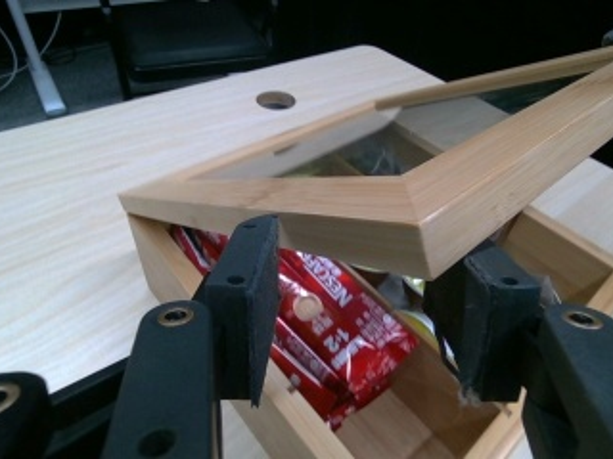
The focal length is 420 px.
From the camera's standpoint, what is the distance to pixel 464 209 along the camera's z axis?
0.082 meters

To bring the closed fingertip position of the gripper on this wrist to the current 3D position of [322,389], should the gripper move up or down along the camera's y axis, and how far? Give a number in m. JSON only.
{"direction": "down", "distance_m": 0.068}

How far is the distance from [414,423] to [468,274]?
0.200m

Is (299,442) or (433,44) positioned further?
(433,44)

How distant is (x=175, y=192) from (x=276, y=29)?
1.236m

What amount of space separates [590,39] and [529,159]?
0.961m

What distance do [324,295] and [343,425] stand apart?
8.0 centimetres

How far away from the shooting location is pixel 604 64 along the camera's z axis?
8.25 inches

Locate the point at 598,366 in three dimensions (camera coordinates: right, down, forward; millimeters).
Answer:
(40, 19, 55)

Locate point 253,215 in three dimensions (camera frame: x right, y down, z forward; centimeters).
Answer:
(-1.6, -0.4, 12.6)

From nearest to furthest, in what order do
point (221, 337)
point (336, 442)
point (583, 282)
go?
point (221, 337) < point (336, 442) < point (583, 282)

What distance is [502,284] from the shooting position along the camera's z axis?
0.070 meters

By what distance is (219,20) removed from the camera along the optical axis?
1.278m

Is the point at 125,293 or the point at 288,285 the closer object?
the point at 288,285

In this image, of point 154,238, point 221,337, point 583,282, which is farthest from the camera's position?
point 583,282

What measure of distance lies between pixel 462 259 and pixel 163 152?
0.400 meters

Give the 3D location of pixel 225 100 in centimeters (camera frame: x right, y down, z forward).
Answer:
(-10.1, -16.1, 51.9)

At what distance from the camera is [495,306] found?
7.0 centimetres

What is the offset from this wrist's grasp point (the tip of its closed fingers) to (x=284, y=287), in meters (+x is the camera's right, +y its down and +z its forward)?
(-0.025, 0.023, 0.108)

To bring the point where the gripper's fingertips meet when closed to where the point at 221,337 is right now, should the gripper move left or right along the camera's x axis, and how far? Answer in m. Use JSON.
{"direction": "left", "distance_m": 0.028}

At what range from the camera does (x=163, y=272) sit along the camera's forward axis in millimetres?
247

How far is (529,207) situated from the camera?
0.953ft

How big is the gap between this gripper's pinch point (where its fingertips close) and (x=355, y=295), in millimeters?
119

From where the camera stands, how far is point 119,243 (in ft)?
1.110

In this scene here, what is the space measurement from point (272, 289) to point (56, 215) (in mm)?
336

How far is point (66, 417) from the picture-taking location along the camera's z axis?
62 millimetres

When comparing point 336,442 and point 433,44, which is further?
point 433,44
